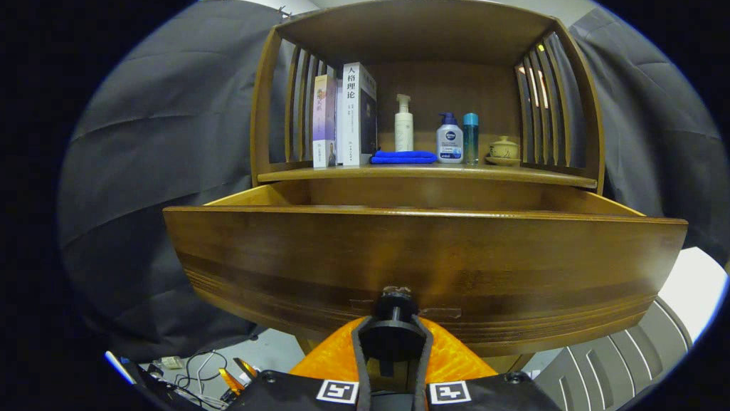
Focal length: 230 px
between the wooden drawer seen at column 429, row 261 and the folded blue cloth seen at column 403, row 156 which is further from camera the folded blue cloth
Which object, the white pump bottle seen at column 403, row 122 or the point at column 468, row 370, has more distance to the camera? the white pump bottle seen at column 403, row 122
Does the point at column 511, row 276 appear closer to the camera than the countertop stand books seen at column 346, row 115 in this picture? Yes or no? yes
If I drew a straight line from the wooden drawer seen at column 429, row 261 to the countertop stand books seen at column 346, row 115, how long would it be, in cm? approximately 41.0 cm
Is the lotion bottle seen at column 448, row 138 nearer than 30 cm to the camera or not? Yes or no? no
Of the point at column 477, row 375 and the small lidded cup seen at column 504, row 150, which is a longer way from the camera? the small lidded cup seen at column 504, row 150
